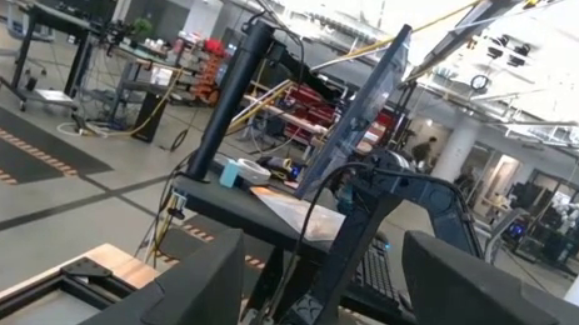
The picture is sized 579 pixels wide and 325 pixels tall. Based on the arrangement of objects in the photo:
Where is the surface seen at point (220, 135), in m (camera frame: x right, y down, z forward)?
(-0.162, -0.062, 0.959)

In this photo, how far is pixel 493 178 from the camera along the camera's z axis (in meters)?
4.846

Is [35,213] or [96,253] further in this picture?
[35,213]

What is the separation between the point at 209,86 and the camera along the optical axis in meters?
5.425

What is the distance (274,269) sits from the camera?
141.3 cm

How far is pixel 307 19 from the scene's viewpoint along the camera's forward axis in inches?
198.51

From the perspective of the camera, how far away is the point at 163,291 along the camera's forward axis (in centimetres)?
6.9

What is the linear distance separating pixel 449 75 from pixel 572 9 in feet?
4.601

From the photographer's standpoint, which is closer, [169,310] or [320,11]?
[169,310]

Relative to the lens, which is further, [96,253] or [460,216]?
[96,253]

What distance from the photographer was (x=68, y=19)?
3.805 metres

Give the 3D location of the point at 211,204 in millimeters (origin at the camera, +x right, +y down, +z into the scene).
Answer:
(-172, 94, 900)

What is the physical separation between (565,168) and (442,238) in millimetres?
5093

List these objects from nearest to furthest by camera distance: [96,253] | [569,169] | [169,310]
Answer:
[169,310] < [96,253] < [569,169]

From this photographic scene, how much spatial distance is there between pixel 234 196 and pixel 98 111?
3.864 meters

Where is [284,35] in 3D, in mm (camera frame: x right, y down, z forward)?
(-11, -292, 945)

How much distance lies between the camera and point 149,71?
4.381 meters

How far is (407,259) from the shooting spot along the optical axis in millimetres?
104

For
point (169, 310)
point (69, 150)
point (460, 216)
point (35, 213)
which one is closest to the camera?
point (169, 310)

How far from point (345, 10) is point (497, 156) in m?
2.513

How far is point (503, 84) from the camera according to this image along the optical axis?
467.9 centimetres

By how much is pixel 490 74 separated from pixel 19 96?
193.77 inches

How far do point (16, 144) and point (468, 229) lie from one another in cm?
335.3
